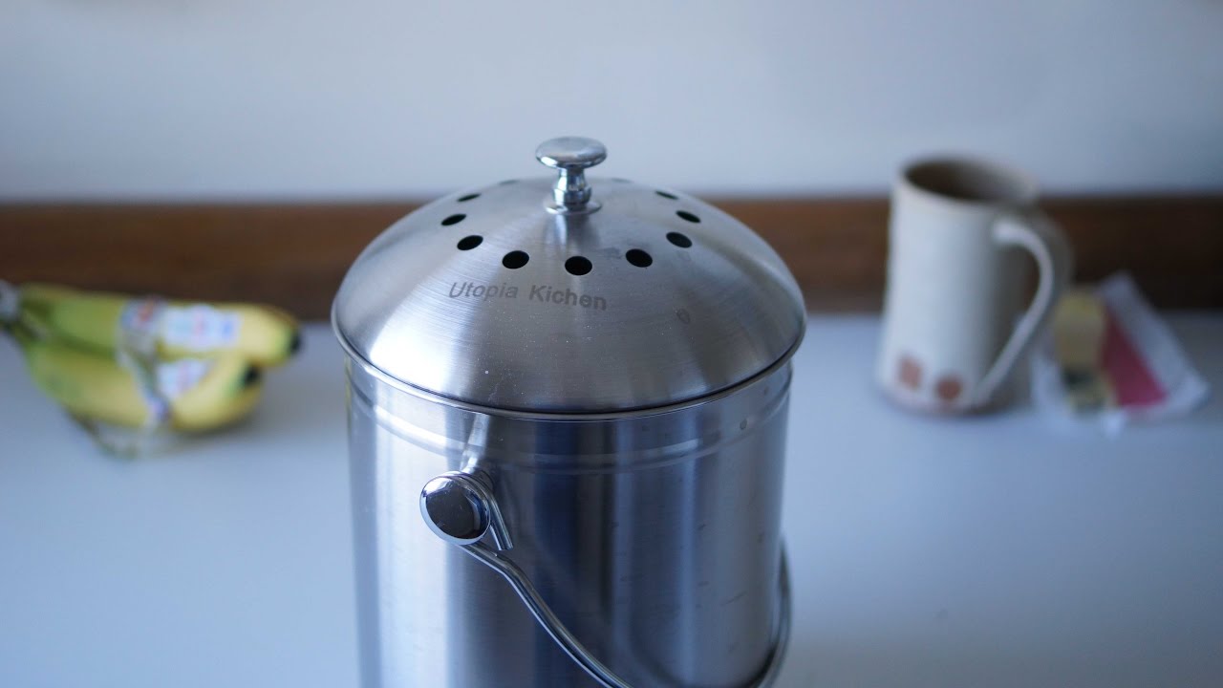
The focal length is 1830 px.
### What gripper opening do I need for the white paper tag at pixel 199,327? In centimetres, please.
About 2.5 centimetres

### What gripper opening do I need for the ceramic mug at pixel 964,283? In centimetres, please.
About 9.2 centimetres

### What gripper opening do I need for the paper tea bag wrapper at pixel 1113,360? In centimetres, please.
About 7.8 centimetres

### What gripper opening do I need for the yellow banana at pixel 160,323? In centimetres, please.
About 2.9 centimetres

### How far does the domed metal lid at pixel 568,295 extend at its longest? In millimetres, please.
About 179 millimetres

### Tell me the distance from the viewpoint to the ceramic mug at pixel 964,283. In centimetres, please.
About 97.2 centimetres

